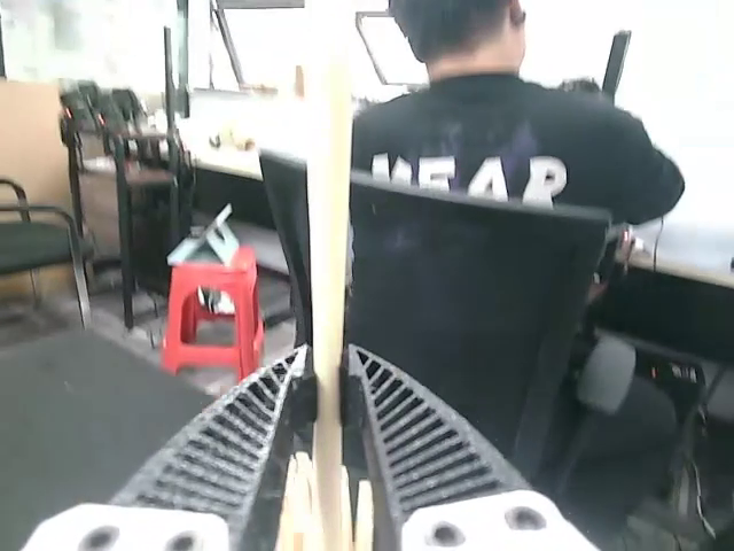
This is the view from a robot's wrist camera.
How far is the spot at (432, 266) from where the picture was taken in m? Leave out the unit. Answer: 0.599
Is the spot at (571, 105) nearer the camera than the spot at (48, 427) is? Answer yes or no. Answer: No
Assess if the spot at (52, 375) is at a larger distance from the camera than the spot at (649, 28). Answer yes or no. Answer: No
What distance is the spot at (207, 296) from the camera at in m? Leave out the unit. Answer: 1.953
How far is it from the spot at (48, 427) over to the spot at (649, 28) in m? Leave out the unit. Answer: 1.848
How far from the camera would you say the spot at (28, 432) is in m? Leave out the unit. Answer: 0.437
Now find how far the spot at (571, 105) is from the spot at (207, 296). Report lengths in m. Leave out the unit. Answer: 1.604
